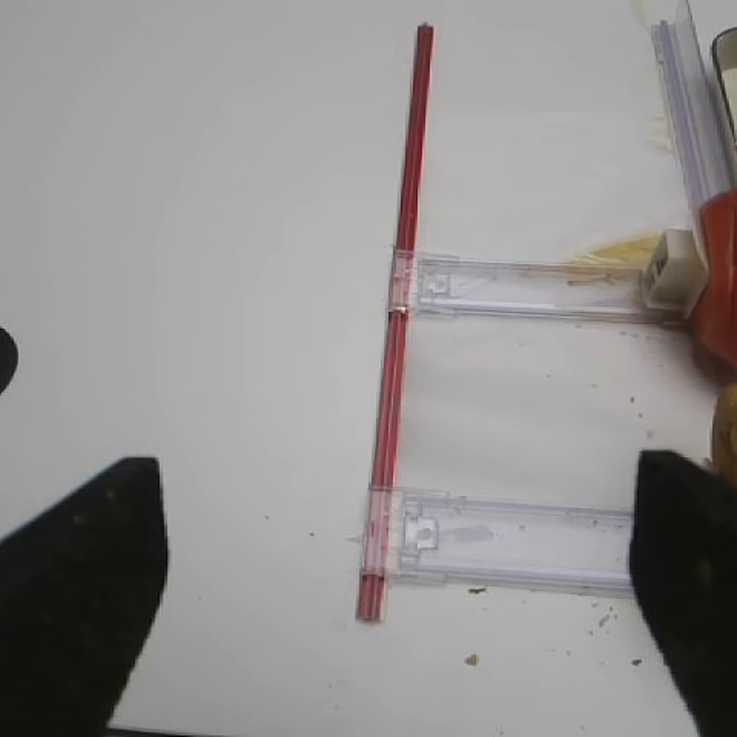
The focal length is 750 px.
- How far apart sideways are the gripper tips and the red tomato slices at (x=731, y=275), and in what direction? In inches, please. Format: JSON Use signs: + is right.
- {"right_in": 6.0}
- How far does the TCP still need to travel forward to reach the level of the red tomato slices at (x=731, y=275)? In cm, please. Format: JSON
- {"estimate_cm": 22.1}
